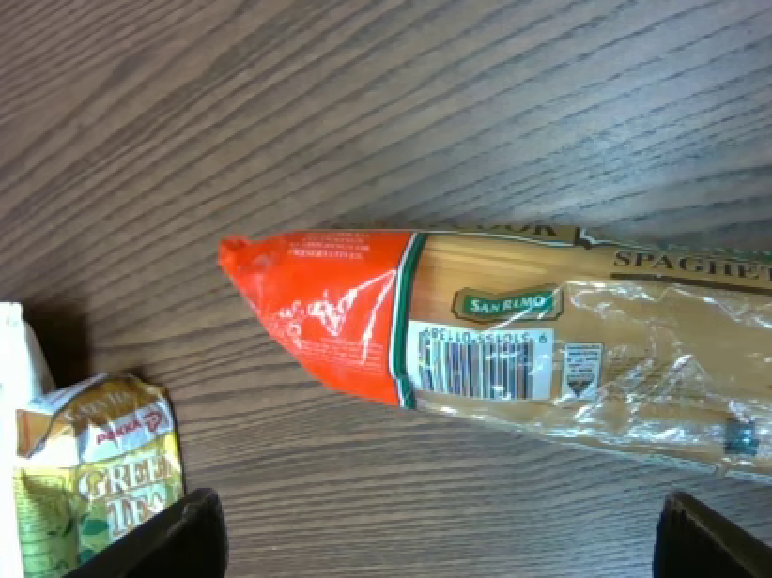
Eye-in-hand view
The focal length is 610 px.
Taking x as the pixel column, increasing rightward, which object would argmax over x return: the barcode at pixel (483, 361) or the spaghetti packet at pixel (648, 381)?
Answer:
the spaghetti packet
Which way, left or right, should you tell someone standing behind the camera and facing the same way to turn so the spaghetti packet at pixel (648, 381) is straight ahead?
Answer:
right
